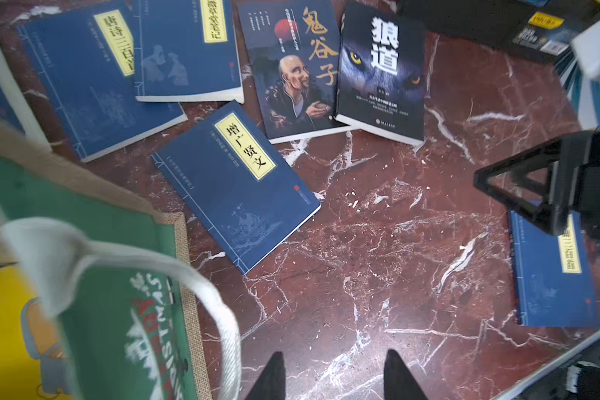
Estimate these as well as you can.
**how far is the dark portrait book at (x=292, y=32) in front of gripper along the direction its pointing
Give it in centimeters. No need to be exact. Use a full sentence.**
To be level with the dark portrait book at (x=292, y=32), the gripper must still advance 41 centimetres.

**what in-plane offset gets the end effector aligned with the dark portrait book at (x=292, y=32) in the wrist cam view
Give it in centimeters. No need to be exact. Use a full sentence.**
The sideways and vertical offset from the gripper's axis to the dark portrait book at (x=292, y=32) is 6 centimetres to the left and 14 centimetres up.

**Estimate the distance between the fingertips and the blue book at (x=235, y=181). Give it in centimeters. No need to be exact. Reply in plain English.**
Distance from the fingertips to the blue book at (x=235, y=181): 29 centimetres.

